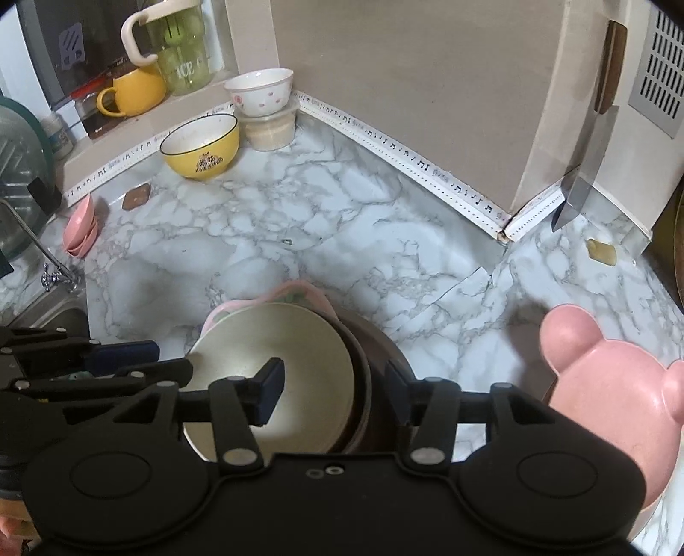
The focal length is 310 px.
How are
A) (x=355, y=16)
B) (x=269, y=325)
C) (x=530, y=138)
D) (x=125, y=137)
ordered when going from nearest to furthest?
(x=269, y=325) → (x=530, y=138) → (x=355, y=16) → (x=125, y=137)

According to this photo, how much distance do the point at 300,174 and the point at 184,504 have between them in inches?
17.91

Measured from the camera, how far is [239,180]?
0.45m

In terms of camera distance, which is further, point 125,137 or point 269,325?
point 125,137

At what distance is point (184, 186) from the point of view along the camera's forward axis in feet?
1.50

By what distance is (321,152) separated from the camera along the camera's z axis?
478mm

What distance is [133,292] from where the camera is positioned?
343 millimetres

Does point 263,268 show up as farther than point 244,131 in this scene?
No

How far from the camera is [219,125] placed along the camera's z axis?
0.46m

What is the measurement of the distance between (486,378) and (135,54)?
61.1cm

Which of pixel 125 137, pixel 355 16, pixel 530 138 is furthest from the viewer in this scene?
pixel 125 137

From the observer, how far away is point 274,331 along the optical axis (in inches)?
6.98

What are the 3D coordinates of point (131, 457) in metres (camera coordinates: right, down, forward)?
(-0.041, 0.033, 0.048)

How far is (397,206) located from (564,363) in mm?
270

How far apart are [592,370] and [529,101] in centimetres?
23.7

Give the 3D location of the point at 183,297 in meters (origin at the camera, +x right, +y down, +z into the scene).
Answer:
(-0.171, 0.008, 0.333)

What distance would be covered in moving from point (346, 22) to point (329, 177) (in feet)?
0.73

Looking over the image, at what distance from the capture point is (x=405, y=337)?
29.0 cm

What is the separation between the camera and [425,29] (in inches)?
8.51

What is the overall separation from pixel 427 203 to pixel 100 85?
546 mm

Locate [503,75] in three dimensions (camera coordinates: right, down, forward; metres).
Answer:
(0.136, -0.174, 0.188)

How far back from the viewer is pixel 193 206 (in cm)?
42.5

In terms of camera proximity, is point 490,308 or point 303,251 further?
point 303,251
